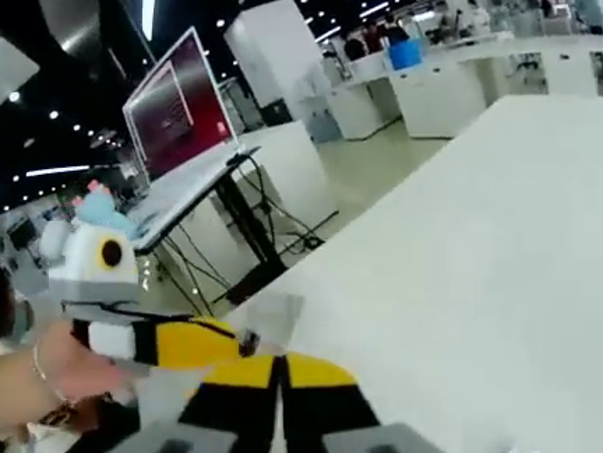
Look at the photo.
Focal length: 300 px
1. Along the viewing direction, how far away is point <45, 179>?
3.929 meters
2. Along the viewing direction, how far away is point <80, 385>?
0.161 meters
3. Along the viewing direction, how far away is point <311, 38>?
4.022 meters
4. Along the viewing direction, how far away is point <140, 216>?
0.448 meters
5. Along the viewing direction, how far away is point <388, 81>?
3.350 meters
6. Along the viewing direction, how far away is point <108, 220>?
0.436 meters
